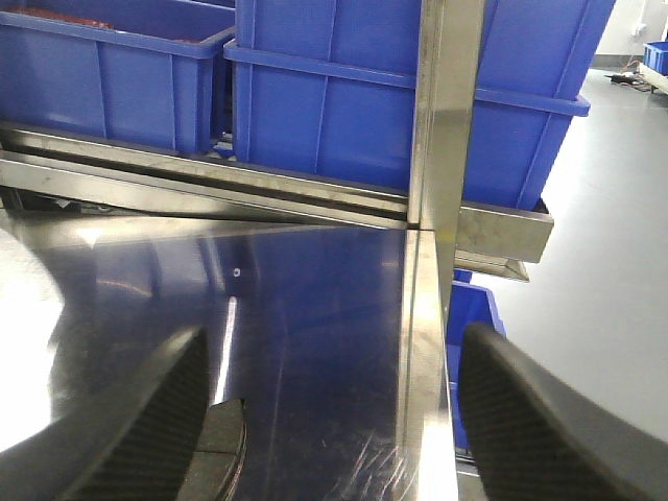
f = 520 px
How do the point at (x=351, y=236) and the point at (x=10, y=299) compare, which is closer to the camera? Reply in plain English. Answer: The point at (x=10, y=299) is nearer the lens.
How far apart are the point at (x=575, y=284) and the point at (x=569, y=308) in real space, point to point? Reply in plain English. Answer: Just about 17.1cm.
The point at (x=646, y=291) or the point at (x=159, y=307): which one is nearer the camera? Reply in plain English. Answer: The point at (x=159, y=307).
Please report the distance between the lens and the point at (x=575, y=284). Reply in plain English. Answer: About 204.8cm from the camera.
